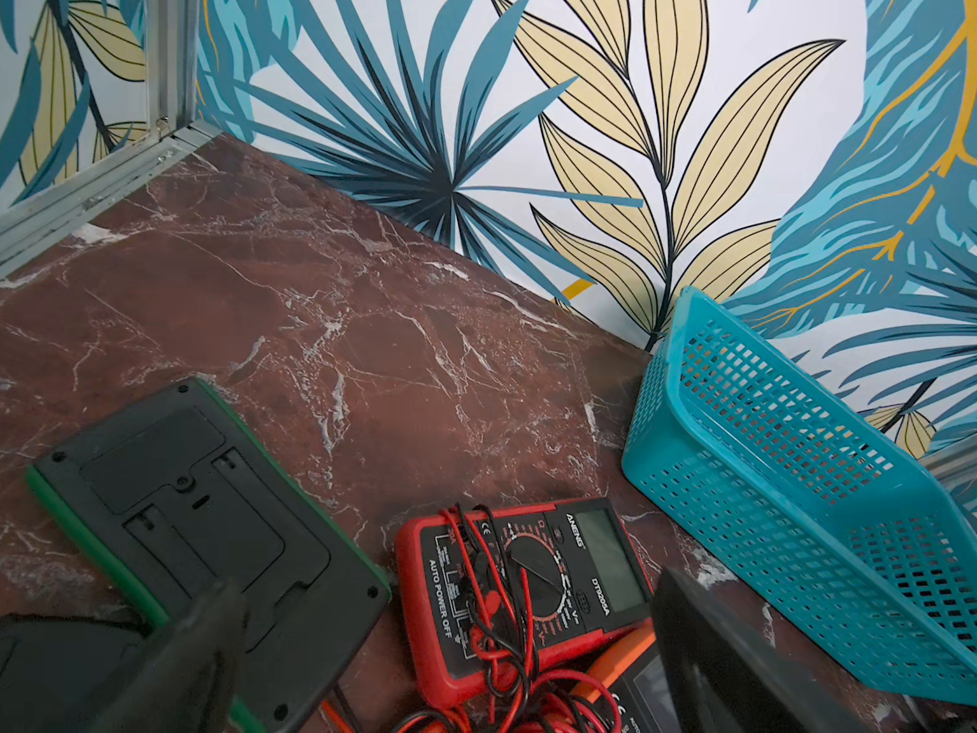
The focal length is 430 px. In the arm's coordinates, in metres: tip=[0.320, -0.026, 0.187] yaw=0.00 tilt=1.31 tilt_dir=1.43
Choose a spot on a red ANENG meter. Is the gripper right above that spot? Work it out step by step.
Red ANENG meter: at (563, 540)
Where the gripper would land: (298, 702)
Error right in the picture ≈ 0.159 m
Error up in the picture ≈ 0.094 m
Picture right, in the arm's axes = (cos(yaw), sin(yaw)) = (cos(0.00), sin(0.00)) = (1.000, 0.000)
Picture up, in the arm's axes = (-sin(yaw), cos(yaw)) = (0.000, 1.000)
Move = error right · picture right + error up · picture up = 0.159 · (1.000, 0.000) + 0.094 · (0.000, 1.000) = (0.159, 0.094) m
Goal = tip + move = (0.320, -0.026) + (0.159, 0.094) = (0.479, 0.068) m
Length of the move = √(0.159² + 0.094²) = 0.185 m
Lined up (within 0.02 m)? 0.185 ≥ 0.02, so no
